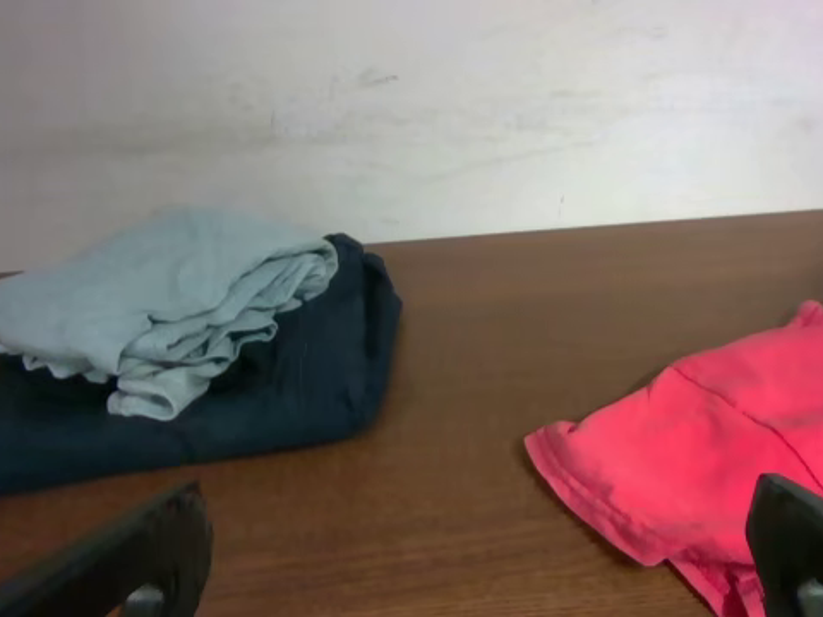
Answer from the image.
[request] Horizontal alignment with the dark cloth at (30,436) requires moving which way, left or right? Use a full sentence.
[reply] Relative to the gripper, the dark cloth at (30,436) is on the left.
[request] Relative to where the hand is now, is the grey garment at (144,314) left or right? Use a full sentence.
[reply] For alignment with the grey garment at (144,314), the direction of travel is left.
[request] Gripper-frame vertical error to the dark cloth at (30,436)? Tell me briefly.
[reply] It's 5.1 in down.
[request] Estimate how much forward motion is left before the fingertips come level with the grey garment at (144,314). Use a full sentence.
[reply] Counting only the direction the gripper points, the grey garment at (144,314) is ahead of the jaw tips by 8.5 in.
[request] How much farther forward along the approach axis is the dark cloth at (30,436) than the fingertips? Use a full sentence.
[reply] The approach-axis offset between the TCP and the dark cloth at (30,436) is 7.0 in.
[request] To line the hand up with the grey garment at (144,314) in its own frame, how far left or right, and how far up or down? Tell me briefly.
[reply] Move 7.7 in left and 2.8 in down.
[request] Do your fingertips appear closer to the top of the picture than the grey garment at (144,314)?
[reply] No.
